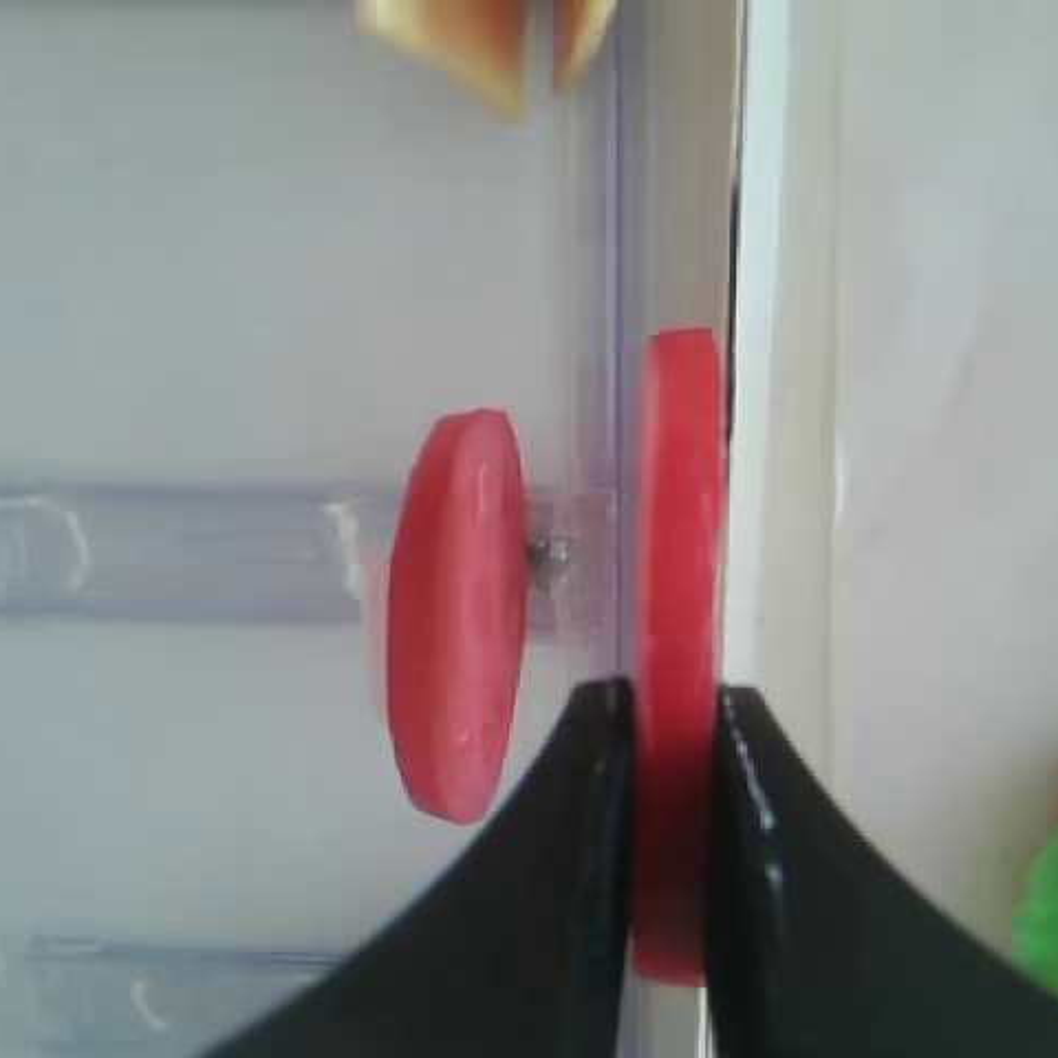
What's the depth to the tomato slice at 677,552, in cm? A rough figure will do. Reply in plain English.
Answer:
In this image, the depth of the tomato slice at 677,552 is roughly 10 cm.
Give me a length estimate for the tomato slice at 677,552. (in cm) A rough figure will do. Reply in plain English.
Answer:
The actual length of the tomato slice at 677,552 is close to 7 cm.
